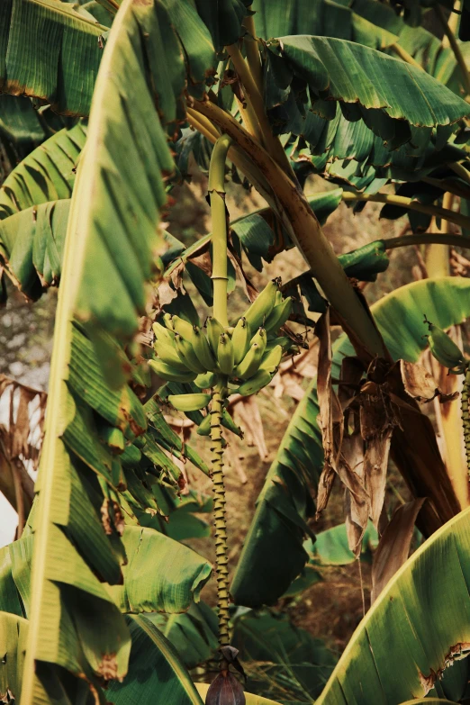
(1) Does the green banana bunch located at 224,351 lie farther from the camera than the unripe banana located at 262,305? (Y/N)
Solution: N
(2) Tell me which of the spot at pixel 117,401 and the green stalk located at 220,390 sits nearer to the lens. Answer in a sentence.
Solution: The spot at pixel 117,401 is closer to the camera.
(3) Which one is closer up, the green banana leaf located at 357,90 or the spot at pixel 354,492? Answer in a sentence.
Solution: The green banana leaf located at 357,90 sits closer.
